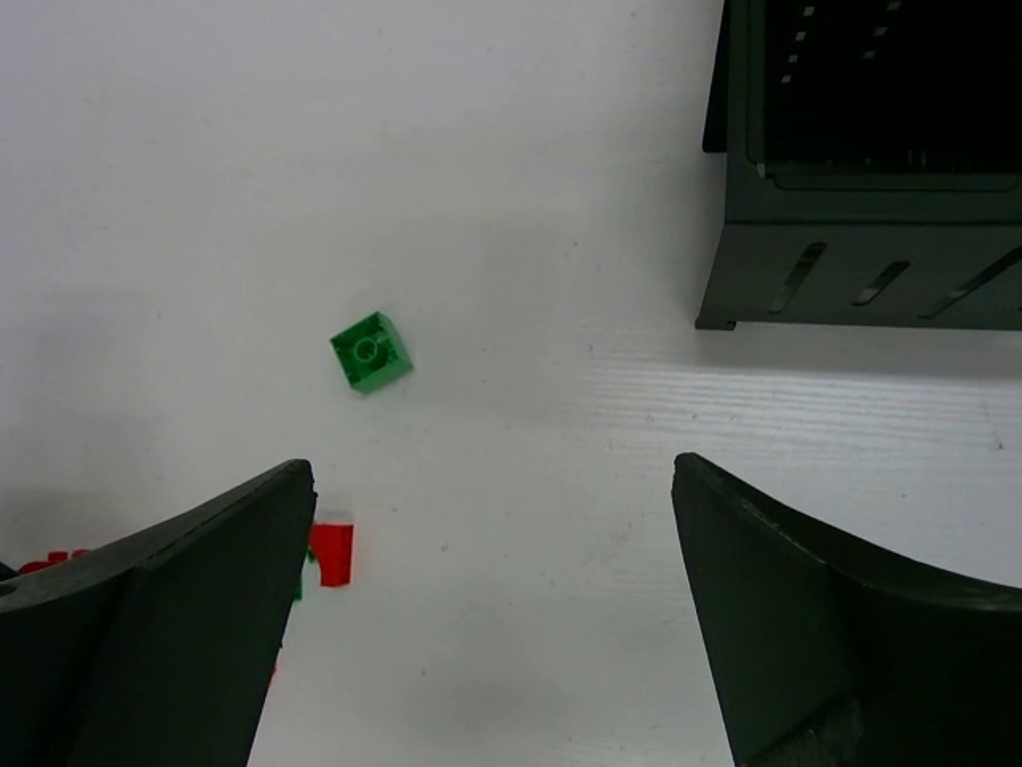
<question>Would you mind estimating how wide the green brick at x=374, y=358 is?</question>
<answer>1.4 in</answer>
